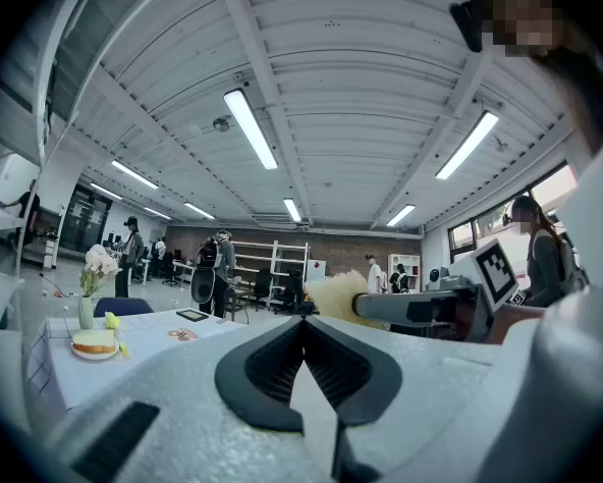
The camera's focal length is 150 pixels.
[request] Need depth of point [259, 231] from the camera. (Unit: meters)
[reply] about 4.97 metres
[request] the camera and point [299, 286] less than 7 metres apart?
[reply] yes
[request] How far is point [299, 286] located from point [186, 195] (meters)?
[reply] about 4.16 metres
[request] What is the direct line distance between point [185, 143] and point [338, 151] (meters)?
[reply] about 2.60 metres
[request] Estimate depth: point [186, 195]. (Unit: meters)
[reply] about 3.86 metres
